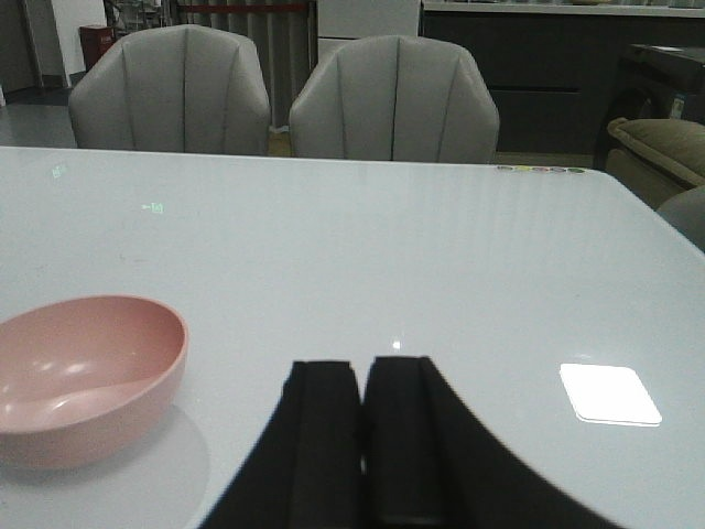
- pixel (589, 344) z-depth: 44.4 centimetres
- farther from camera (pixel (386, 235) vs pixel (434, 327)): Pixel (386, 235)
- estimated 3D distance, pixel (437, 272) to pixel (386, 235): 10.4 centimetres
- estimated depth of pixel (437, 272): 54.8 centimetres
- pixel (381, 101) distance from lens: 123.0 centimetres
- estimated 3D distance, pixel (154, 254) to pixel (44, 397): 24.9 centimetres
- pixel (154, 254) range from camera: 57.9 centimetres
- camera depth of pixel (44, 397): 34.8 centimetres
